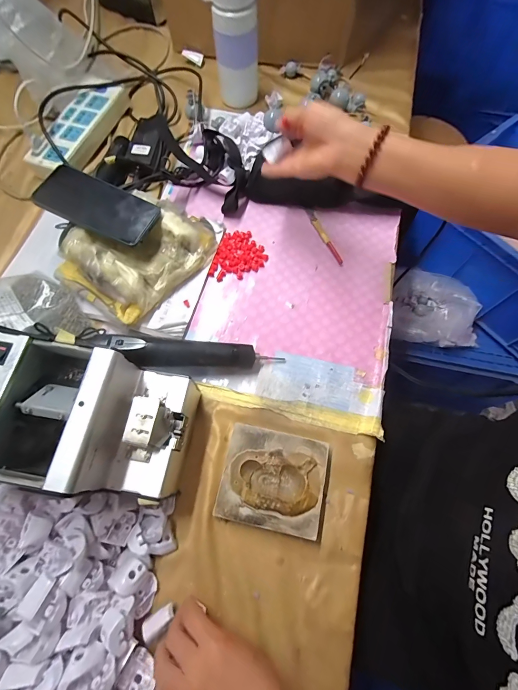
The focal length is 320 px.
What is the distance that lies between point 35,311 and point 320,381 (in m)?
0.404

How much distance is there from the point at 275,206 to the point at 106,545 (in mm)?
527

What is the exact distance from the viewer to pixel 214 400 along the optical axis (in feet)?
1.374

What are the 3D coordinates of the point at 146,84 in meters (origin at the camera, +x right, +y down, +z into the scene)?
(-0.232, -0.537, 0.655)

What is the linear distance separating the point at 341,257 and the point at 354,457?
292 millimetres

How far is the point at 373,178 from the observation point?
34.1 centimetres

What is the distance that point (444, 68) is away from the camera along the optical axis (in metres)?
1.148

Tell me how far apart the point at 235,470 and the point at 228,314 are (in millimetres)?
215

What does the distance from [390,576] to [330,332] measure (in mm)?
301

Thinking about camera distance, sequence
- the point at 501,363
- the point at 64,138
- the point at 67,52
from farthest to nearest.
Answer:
the point at 501,363, the point at 67,52, the point at 64,138

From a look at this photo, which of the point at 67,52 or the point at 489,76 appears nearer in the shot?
the point at 67,52

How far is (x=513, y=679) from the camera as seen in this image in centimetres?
16.8

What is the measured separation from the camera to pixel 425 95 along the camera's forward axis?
107.9 cm

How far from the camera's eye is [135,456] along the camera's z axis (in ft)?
1.049

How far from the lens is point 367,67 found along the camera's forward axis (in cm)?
69.3

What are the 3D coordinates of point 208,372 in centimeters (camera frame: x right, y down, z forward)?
(-6.7, 3.6, 42.2)

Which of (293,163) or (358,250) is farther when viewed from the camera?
(358,250)

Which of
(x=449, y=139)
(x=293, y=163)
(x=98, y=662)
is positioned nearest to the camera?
(x=98, y=662)

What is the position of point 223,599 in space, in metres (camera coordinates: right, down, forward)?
(-0.039, 0.277, 0.346)

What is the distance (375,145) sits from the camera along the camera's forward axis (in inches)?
12.63

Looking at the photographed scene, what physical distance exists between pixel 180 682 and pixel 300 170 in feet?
1.700

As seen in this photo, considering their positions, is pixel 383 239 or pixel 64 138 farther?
pixel 64 138

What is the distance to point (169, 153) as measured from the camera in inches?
21.04
